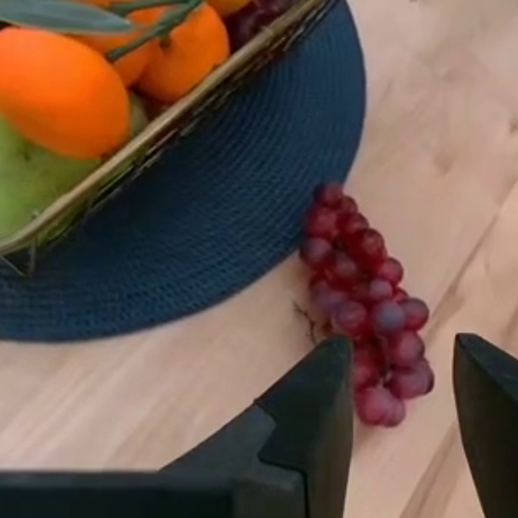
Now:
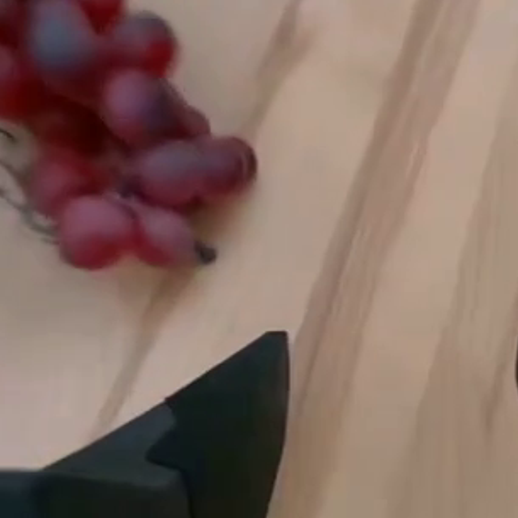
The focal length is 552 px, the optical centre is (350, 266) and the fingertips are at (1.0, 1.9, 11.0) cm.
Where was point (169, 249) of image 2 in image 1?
[398, 419]
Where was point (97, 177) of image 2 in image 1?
[373, 374]
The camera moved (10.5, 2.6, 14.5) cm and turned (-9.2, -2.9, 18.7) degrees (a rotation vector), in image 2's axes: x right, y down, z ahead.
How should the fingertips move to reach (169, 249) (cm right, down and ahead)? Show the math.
Same point in image 1: (398, 419)
Lens distortion: small
Corrected for the turn = (398, 419) rotated by (9.2, 2.9, -18.7) degrees = (456, 302)
Disparity in x = 456 - 169 = 287 px
Pixels from centre = 456 - 350 = 106 px
Depth = (focal length * move right - pixels from centre * move ahead) / disparity = (552 * 10.5 - 106 * 14.5) / 287 = (5796 - 1537) / 287 = 4259 / 287 = 14.8 cm
Right of the camera = (x - centre x) * depth / focal length = (169 - 350) * 14.8 / 552 = -4.9 cm
Down from the camera = (y - centre y) * depth / focal length = (249 - 266) * 14.8 / 552 = -0.5 cm
Offset = (right, down, depth) - fingertips = (-4.9, -0.5, 14.8) - (1.0, 1.9, 11.0) = (-5.9, -2.4, 3.8) cm
Between the fingers? no
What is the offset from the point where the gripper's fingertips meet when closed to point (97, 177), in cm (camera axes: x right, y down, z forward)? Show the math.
Same point in image 1: (373, 374)
Lens distortion: small
Corrected for the turn = (373, 374) rotated by (9.2, 2.9, -18.7) degrees = (419, 268)
Disparity in x = 419 - 97 = 322 px
Pixels from centre = 419 - 350 = 69 px
Depth = (focal length * move right - pixels from centre * move ahead) / disparity = (552 * 10.5 - 69 * 14.5) / 322 = (5796 - 1000.5) / 322 = 4795.5 / 322 = 14.9 cm
Right of the camera = (x - centre x) * depth / focal length = (97 - 350) * 14.9 / 552 = -6.8 cm
Down from the camera = (y - centre y) * depth / focal length = (177 - 266) * 14.9 / 552 = -2.4 cm
Offset = (right, down, depth) - fingertips = (-6.8, -2.4, 14.9) - (1.0, 1.9, 11.0) = (-7.8, -4.3, 3.9) cm
Between the fingers? no
